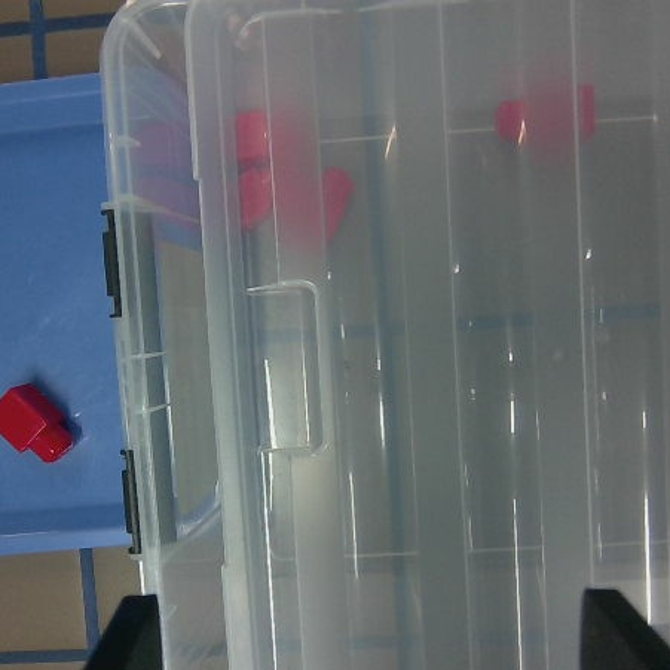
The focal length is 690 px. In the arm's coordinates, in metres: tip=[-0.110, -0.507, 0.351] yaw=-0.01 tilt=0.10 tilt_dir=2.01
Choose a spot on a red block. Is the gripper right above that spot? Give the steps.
Red block: at (30, 422)
Going straight down, the gripper lands at: (353, 424)
Offset right in the image ≈ -0.228 m
Offset up in the image ≈ 0.007 m
Image right, in the arm's axes = (cos(yaw), sin(yaw)) = (cos(-0.01), sin(-0.01)) = (1.000, -0.010)
Image up, in the arm's axes = (-sin(yaw), cos(yaw)) = (0.010, 1.000)
Move = offset right × image right + offset up × image up = -0.228 × (1.000, -0.010) + 0.007 × (0.010, 1.000) = (-0.228, 0.009) m
Goal = tip + move = (-0.110, -0.507) + (-0.228, 0.009) = (-0.338, -0.498) m
Distance to move = √((-0.228)² + 0.009²) = 0.228 m
Lined up (within 0.02 m)? 0.228 ≥ 0.02, so no
